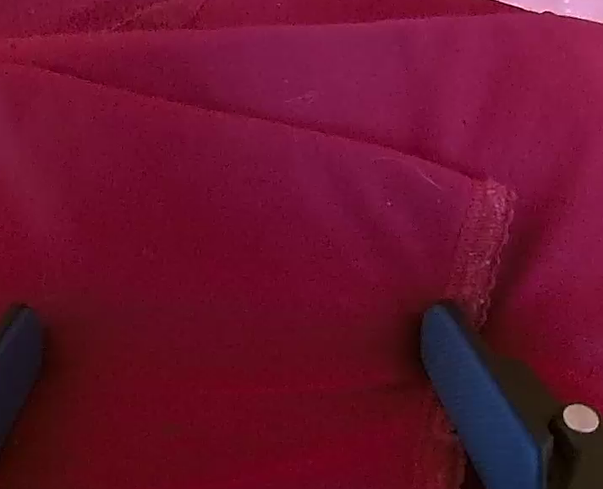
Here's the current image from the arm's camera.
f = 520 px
- So how far away from us is the point at 424,345 in this picture?
[1] 10.6 cm [2] 23.0 cm [3] 15.6 cm
- [1] 10.6 cm
- How much distance separates the camera from the point at 251,221?
[1] 5.9 cm [2] 11.1 cm [3] 20.9 cm
- [2] 11.1 cm
- From where the camera sits, does the point at 600,178 lie nearer than the point at 137,432?
[1] No [2] Yes
- [1] No
